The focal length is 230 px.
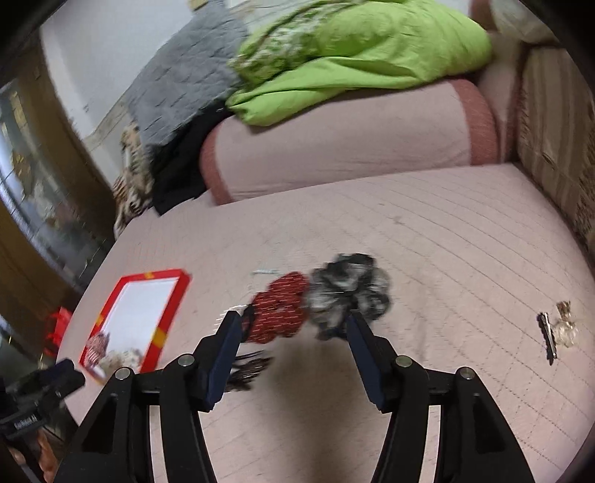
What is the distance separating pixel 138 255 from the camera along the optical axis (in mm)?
580

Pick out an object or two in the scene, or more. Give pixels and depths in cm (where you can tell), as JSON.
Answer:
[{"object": "grey quilt", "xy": [185, 78], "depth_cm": 47.8}, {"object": "quilted pink bedcover", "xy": [427, 237], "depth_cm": 28.2}, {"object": "glazed wooden door", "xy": [26, 193]}, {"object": "lime-green blanket", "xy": [357, 55]}, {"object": "pink bolster cushion", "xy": [346, 145], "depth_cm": 42.7}, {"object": "scrunchies", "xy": [278, 312], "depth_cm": 26.2}]

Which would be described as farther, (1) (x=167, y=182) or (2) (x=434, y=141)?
(1) (x=167, y=182)

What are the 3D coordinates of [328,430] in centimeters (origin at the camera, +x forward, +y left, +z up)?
(17.3, -3.4, -16.5)

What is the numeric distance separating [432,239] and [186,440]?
13.03 inches

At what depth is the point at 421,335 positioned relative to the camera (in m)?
0.20

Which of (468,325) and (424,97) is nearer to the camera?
(468,325)

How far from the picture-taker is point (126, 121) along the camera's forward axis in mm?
732

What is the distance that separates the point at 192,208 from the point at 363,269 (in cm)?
58.4

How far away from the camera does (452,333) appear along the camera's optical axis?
7.46 inches

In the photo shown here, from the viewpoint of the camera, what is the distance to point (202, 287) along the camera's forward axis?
37.7 centimetres

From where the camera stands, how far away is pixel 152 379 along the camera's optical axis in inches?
2.58

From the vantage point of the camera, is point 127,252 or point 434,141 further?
point 127,252

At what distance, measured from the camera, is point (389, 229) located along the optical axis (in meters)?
0.32

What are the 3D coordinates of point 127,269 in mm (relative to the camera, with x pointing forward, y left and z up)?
(549, 487, -35)

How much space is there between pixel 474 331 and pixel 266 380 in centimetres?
23.7

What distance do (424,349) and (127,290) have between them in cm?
60.7

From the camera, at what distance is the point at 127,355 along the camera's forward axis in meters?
0.29
